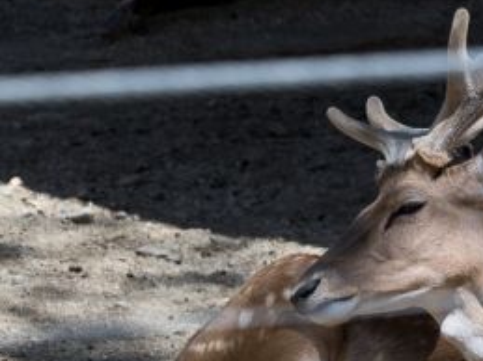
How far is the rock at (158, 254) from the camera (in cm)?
1002.3
